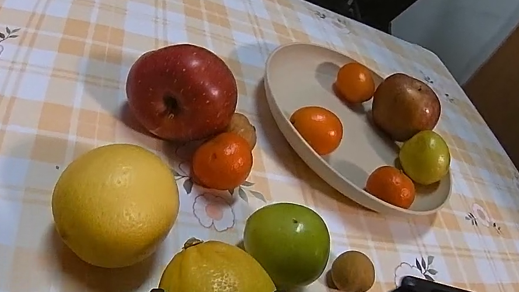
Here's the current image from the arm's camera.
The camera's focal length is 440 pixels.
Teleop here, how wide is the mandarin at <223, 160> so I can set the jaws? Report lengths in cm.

3.6 centimetres.

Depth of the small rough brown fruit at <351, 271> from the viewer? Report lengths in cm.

24.8 centimetres.

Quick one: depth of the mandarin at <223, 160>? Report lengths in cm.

24.9 centimetres.

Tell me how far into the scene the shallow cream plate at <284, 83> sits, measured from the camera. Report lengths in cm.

35.7 centimetres.

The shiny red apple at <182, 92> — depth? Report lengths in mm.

242 millimetres.

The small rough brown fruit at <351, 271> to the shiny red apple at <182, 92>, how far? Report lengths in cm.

14.3 centimetres.

